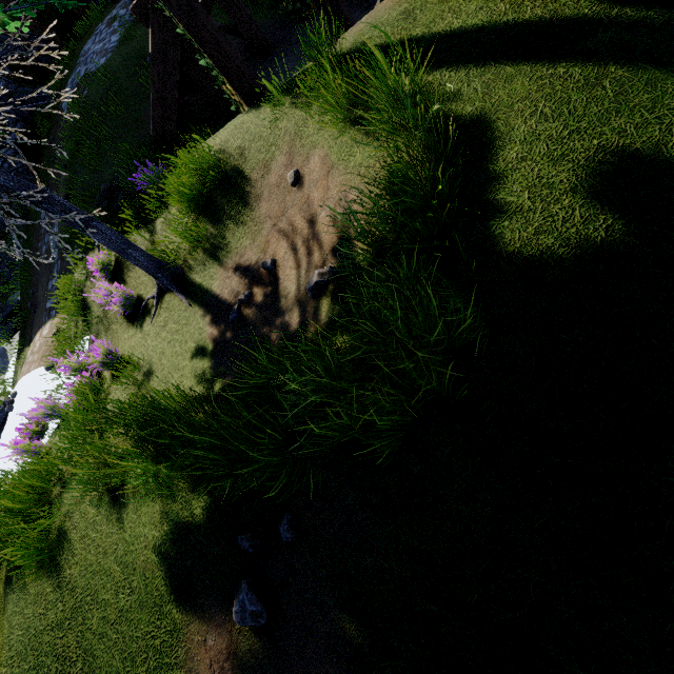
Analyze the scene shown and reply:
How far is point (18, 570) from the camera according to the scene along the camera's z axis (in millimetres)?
4203

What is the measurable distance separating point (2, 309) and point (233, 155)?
28950mm

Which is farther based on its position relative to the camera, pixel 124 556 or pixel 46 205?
pixel 46 205

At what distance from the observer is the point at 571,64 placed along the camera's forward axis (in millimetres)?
2516

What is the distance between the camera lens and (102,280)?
7562 millimetres

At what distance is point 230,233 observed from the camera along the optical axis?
17.6 ft

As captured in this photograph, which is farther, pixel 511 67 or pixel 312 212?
pixel 312 212

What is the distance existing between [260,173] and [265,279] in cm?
162

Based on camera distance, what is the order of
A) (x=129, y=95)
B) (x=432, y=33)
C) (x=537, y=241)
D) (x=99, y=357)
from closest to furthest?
1. (x=537, y=241)
2. (x=432, y=33)
3. (x=99, y=357)
4. (x=129, y=95)

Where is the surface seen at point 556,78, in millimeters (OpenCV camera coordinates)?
(1659, -1954, 2547)

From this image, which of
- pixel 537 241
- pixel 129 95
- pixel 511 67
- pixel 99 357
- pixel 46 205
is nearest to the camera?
pixel 537 241

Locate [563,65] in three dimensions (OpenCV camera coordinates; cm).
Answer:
(171, -204, 254)

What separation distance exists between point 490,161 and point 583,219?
0.85 metres

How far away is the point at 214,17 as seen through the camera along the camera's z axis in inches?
438

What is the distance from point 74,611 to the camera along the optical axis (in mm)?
3801

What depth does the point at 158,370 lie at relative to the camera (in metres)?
5.39

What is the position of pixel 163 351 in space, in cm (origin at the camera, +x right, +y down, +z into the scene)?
(-287, 24, 558)

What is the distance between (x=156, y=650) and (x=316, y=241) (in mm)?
4459

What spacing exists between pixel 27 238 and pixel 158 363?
1300 centimetres

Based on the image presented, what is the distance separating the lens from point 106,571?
3.75 m

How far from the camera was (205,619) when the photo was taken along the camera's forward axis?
3.03 m

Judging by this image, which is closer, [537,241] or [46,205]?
[537,241]

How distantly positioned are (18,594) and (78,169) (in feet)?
33.9
